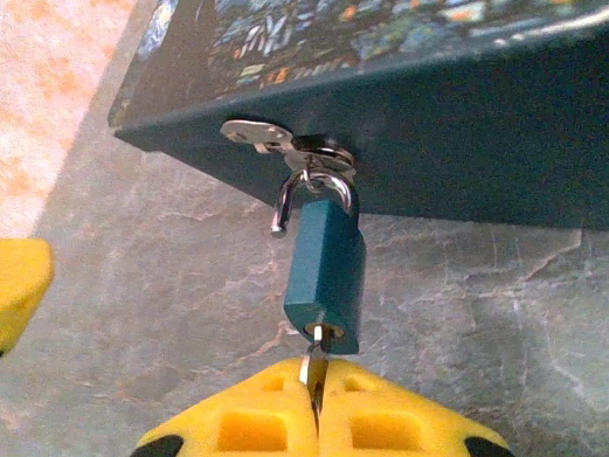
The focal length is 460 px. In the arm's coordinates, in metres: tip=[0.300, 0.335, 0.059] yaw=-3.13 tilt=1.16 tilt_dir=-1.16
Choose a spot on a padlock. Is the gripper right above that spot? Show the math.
Padlock: pixel (327, 267)
Where the gripper would land: (433, 410)
Error right in the image: about 0.011 m (as if seen from straight overhead; perspective puts the point's pixel left of the landing spot)
Error up in the image: about 0.020 m
Image right, in the arm's axes = (cos(yaw), sin(yaw)) = (cos(-3.13), sin(-3.13)) = (-1.000, -0.012)
Image up, in the arm's axes = (-sin(yaw), cos(yaw)) = (0.012, -1.000)
Move = error right * image right + error up * image up = 0.011 * (-1.000, -0.012) + 0.020 * (0.012, -1.000) = (-0.011, -0.020) m
Target = tip + move = (0.300, 0.335) + (-0.011, -0.020) = (0.289, 0.315) m
Length of the move = sqrt((-0.011)^2 + (-0.020)^2) = 0.023 m
Lined up (within 0.02 m)? 0.023 >= 0.02, so no
